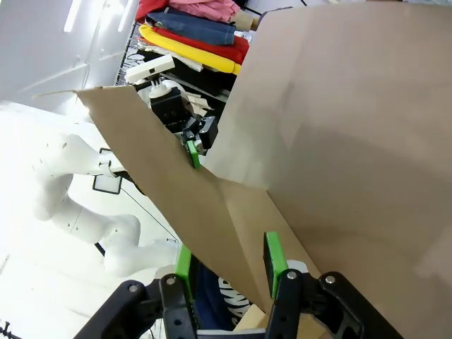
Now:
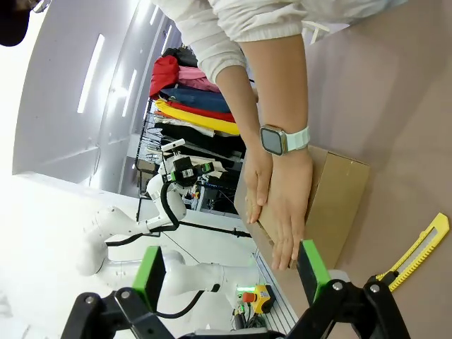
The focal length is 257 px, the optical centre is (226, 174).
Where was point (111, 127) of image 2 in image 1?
[104, 43]
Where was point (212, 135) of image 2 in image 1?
[199, 69]
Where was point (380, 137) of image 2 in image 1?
[389, 284]
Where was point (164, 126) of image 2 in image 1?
[146, 54]
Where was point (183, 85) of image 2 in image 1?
[175, 9]
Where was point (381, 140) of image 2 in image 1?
[387, 291]
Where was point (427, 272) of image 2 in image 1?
out of view
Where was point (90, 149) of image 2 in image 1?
[78, 67]
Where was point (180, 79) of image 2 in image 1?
[171, 3]
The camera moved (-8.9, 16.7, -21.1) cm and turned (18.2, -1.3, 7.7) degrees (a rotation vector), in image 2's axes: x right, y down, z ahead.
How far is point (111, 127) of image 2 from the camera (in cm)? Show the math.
Match in image 1: (104, 43)
Lens distortion: too large to triangulate
Depth ≈ 455.1 cm
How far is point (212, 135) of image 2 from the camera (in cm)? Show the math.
Match in image 1: (199, 69)
Lens distortion: too large to triangulate
Depth ≈ 195.4 cm
